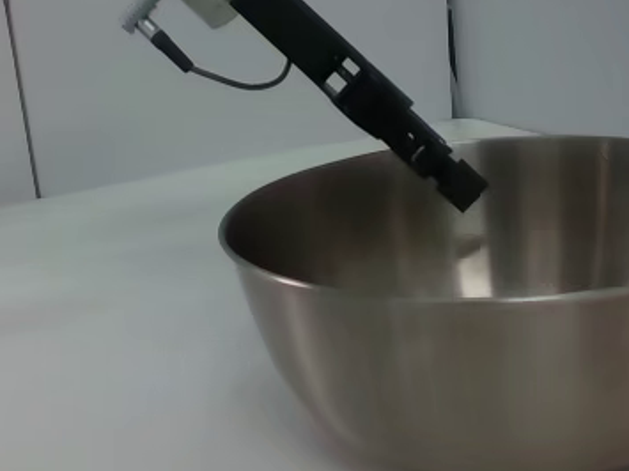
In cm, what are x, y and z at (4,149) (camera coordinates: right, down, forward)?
(-25.1, -7.0, 85.9)

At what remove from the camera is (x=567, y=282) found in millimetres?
510

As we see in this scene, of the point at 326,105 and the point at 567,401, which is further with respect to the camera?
the point at 326,105

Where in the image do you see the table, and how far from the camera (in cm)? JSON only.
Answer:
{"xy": [43, 369], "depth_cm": 53.9}

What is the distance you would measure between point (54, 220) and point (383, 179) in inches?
14.48

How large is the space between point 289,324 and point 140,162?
1.805ft

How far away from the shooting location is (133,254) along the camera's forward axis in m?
0.711

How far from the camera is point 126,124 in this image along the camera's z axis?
0.900 m

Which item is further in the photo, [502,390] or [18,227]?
[18,227]

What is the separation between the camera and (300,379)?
40.9cm

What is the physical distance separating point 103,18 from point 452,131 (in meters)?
0.335

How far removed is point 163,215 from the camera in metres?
0.798

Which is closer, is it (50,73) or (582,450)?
(582,450)

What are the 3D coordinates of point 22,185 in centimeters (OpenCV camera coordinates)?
(-24.0, -4.1, 87.2)

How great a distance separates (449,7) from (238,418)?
0.639 metres

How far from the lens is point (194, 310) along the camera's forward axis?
23.64 inches

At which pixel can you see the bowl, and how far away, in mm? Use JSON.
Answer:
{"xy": [521, 351], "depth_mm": 349}

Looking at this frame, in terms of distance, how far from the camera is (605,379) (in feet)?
1.169

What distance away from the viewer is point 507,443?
0.371 metres
